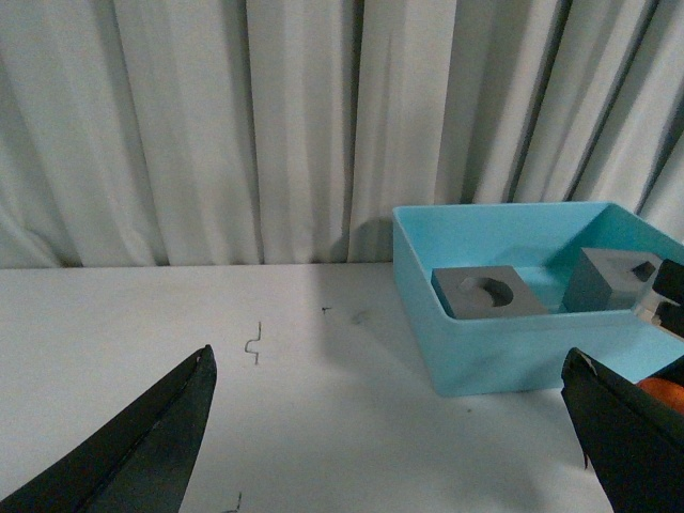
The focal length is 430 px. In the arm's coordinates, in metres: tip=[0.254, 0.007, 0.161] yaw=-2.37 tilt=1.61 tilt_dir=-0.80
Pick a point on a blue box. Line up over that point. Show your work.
Blue box: at (513, 359)
Spot straight below the gripper: below the picture
Error right in the picture ≈ 0.154 m
Error up in the picture ≈ 0.220 m
Picture right, in the arm's axes = (cos(yaw), sin(yaw)) = (cos(-2.37), sin(-2.37)) = (-0.717, -0.697)
Picture up, in the arm's axes = (-sin(yaw), cos(yaw)) = (0.697, -0.717)
Move = error right × picture right + error up × picture up = 0.154 × (-0.717, -0.697) + 0.220 × (0.697, -0.717) = (0.043, -0.265) m
Goal = tip + move = (0.254, 0.007) + (0.043, -0.265) = (0.297, -0.258) m
Distance to move = √(0.043² + (-0.265)²) = 0.268 m
Lined up before the move (within 0.02 m)? 0.268 ≥ 0.02, so no
